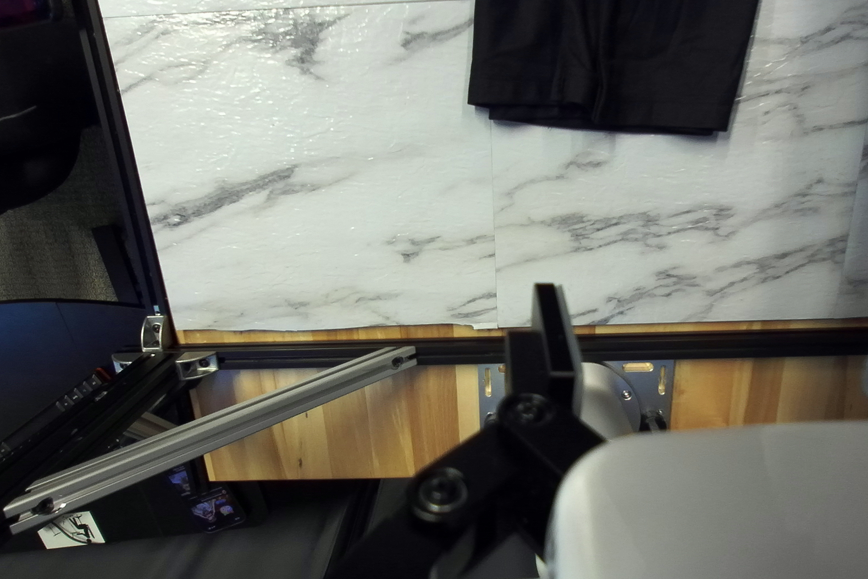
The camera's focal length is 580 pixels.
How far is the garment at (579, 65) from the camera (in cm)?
44.7
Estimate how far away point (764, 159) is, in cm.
48.3
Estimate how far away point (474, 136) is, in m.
0.483
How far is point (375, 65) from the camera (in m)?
0.467
